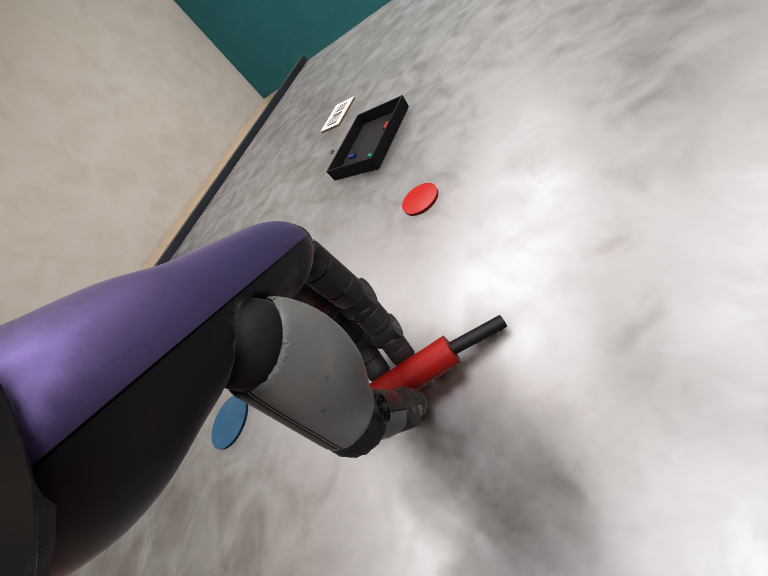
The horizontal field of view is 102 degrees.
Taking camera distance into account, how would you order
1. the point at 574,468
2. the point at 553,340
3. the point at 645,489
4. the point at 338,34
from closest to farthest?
the point at 645,489
the point at 574,468
the point at 553,340
the point at 338,34

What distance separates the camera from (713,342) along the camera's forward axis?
0.192 m

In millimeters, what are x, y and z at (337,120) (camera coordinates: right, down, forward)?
(-114, -412, 761)

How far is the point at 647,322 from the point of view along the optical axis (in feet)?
0.709

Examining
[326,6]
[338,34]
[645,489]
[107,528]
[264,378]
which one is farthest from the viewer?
[338,34]

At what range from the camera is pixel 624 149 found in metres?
0.291

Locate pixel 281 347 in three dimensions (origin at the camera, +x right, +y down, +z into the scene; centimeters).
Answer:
(-4.1, 2.4, 12.3)

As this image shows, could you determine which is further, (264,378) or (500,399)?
(500,399)

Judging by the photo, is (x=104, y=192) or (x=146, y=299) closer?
(x=146, y=299)

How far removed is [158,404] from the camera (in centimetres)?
8.0

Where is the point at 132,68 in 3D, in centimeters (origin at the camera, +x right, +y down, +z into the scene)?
(-383.2, -334.4, 471.9)

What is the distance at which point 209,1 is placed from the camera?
15.945 feet

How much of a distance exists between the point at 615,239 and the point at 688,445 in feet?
0.502

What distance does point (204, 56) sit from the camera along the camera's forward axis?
5.440 meters

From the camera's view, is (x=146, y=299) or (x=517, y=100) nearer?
(x=146, y=299)

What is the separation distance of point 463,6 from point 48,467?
3.057 ft

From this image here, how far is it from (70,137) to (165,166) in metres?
1.104

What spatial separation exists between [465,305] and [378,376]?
109 mm

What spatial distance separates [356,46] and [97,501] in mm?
1281

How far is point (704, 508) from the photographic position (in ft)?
0.535

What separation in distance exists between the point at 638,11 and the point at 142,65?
6.771 meters

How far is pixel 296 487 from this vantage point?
0.313 m

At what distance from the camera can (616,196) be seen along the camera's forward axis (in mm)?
273
